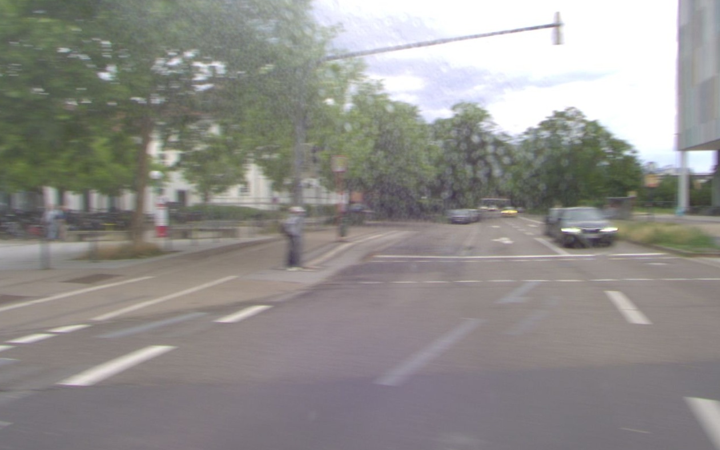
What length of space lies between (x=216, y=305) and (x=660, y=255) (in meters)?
13.3

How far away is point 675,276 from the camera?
11581mm

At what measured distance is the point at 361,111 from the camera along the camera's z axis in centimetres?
3953

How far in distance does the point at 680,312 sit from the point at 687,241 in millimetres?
12637

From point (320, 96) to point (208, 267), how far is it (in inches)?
229

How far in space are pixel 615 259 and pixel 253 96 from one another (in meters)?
12.1

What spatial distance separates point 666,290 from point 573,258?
6.68 meters

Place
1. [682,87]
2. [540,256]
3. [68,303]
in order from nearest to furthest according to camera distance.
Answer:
[68,303]
[540,256]
[682,87]

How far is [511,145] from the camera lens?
7853cm

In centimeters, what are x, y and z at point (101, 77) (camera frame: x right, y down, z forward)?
(-595, -327, 1330)

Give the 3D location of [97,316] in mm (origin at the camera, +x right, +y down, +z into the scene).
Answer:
(-4037, 1349, 8991)

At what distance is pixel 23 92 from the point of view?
11.9 meters

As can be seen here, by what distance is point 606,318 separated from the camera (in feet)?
24.3

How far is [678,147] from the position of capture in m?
69.6

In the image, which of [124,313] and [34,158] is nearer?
[124,313]

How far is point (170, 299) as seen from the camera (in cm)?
1038

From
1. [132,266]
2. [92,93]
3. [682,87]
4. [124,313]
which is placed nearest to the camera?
[124,313]

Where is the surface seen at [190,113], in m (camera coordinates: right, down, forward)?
(-5.91, -3.77, 19.97)

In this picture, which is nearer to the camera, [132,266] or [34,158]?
[132,266]

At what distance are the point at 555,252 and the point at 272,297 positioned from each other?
38.4 ft

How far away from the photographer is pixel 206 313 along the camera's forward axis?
900 cm

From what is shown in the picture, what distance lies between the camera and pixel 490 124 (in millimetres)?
78498
